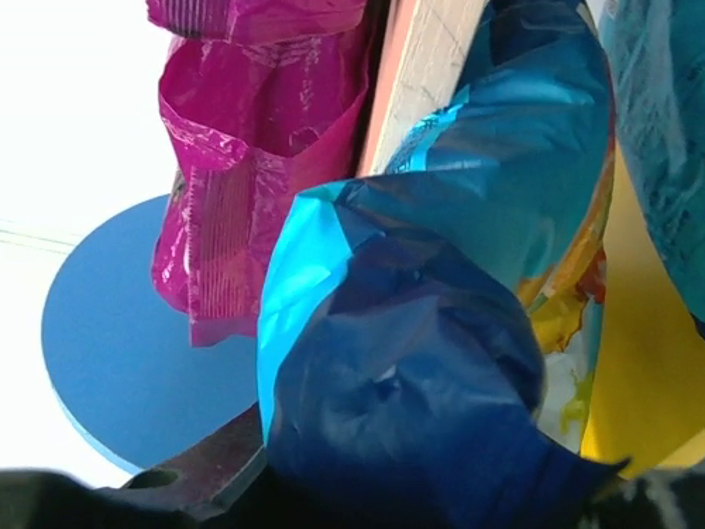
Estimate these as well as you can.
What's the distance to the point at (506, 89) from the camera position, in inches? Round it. 5 inches.
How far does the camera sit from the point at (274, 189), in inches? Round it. 7 inches.
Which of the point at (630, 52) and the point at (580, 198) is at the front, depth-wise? The point at (580, 198).
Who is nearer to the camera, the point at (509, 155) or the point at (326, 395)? The point at (326, 395).
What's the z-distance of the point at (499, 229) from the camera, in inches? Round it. 4 inches.
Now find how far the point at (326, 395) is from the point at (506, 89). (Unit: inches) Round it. 3 inches.
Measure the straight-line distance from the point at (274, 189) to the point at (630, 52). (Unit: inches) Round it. 5 inches.
